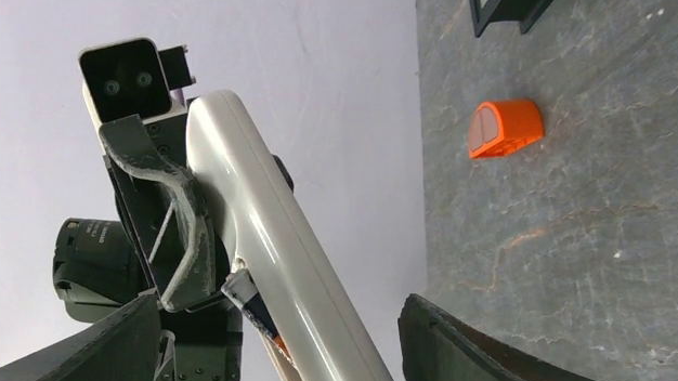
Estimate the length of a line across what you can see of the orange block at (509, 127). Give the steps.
Real size ≈ 5.7 cm
Opposite edges: (469, 131), (542, 125)
Size in the image = √((542 - 469)² + (131 - 125)²) = 73 px
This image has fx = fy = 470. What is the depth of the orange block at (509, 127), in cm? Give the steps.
Distance = focal length · real size / size in the image = 470 · 5.7 / 73 = 36.7 cm
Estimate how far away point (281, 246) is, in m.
0.131
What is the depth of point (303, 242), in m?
0.131
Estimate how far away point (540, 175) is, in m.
0.355
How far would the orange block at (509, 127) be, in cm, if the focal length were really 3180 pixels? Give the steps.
Distance = focal length · real size / size in the image = 3180 · 5.7 / 73 = 248.3 cm
